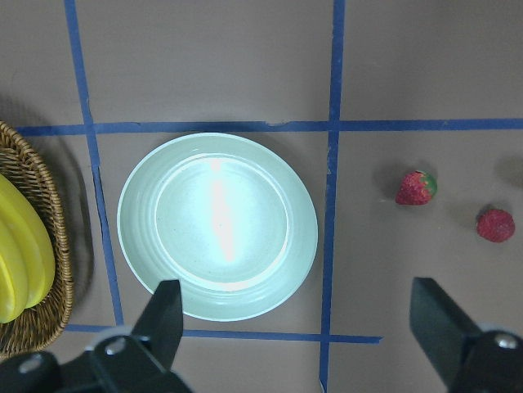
* **the plate at (217, 225) L-R distance from jaws:** left: 67 mm
* **jaw tips to the plate at (217, 225) forward along the gripper's pointing direction:** 223 mm
